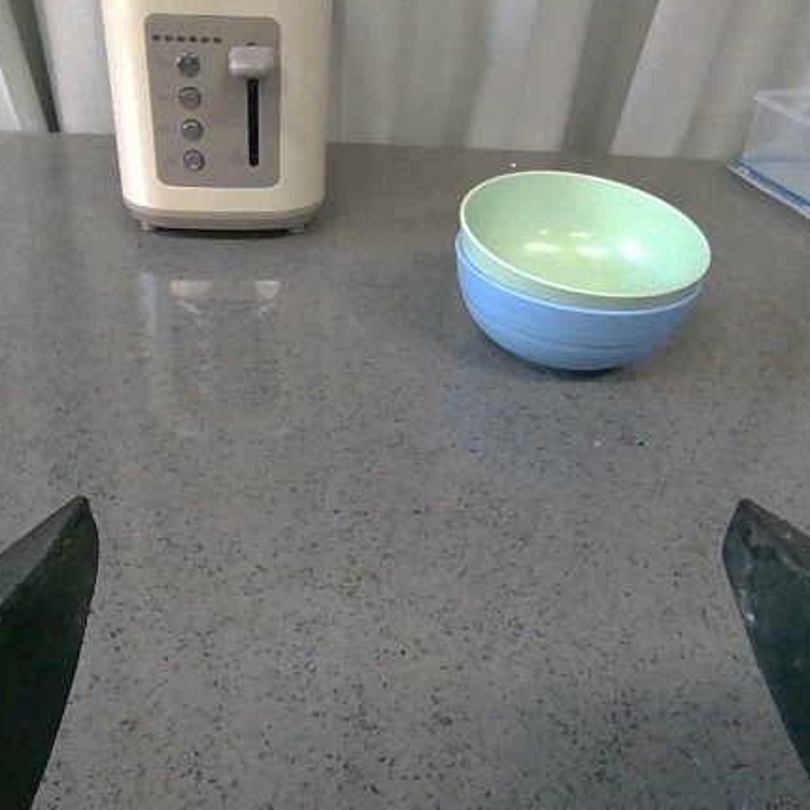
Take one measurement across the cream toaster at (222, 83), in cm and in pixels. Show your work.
True size ≈ 14.3 cm
Edge pixels: (112, 83), (327, 83)
Size in the image = 327 - 112 = 215 px
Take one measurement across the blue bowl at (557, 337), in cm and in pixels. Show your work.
True size ≈ 11.3 cm
Edge pixels: (461, 292), (668, 334)
Size in the image = √((668 - 461)² + (334 - 292)²) = 211 px
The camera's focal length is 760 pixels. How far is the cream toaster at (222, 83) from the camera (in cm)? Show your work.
Distance = focal length · true size / size in the image = 760 · 14.3 / 215 = 50.5 cm
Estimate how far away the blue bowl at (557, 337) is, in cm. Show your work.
Distance = focal length · true size / size in the image = 760 · 11.3 / 211 = 40.7 cm
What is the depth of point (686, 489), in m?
0.348
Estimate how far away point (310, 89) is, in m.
0.504
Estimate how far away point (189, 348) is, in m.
0.431
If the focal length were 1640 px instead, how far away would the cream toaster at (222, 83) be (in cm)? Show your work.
Distance = focal length · true size / size in the image = 1640 · 14.3 / 215 = 109.1 cm
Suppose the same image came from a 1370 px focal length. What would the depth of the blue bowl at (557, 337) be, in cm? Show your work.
Distance = focal length · true size / size in the image = 1370 · 11.3 / 211 = 73.4 cm
